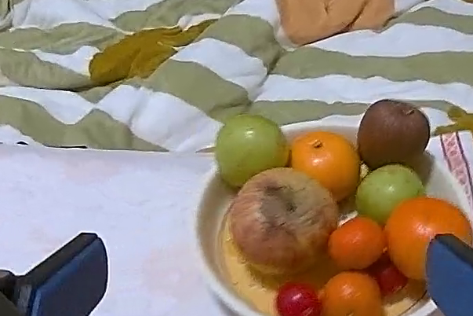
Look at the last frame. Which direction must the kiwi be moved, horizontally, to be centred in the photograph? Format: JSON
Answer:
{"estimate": "left"}
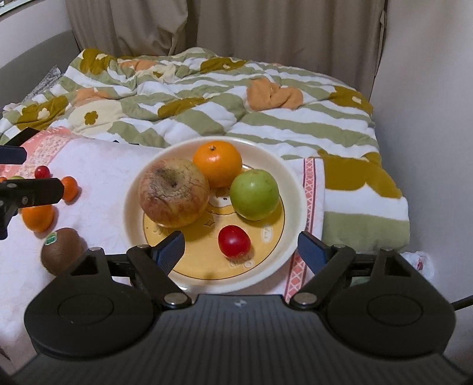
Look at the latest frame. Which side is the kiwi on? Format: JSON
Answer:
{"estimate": "left"}
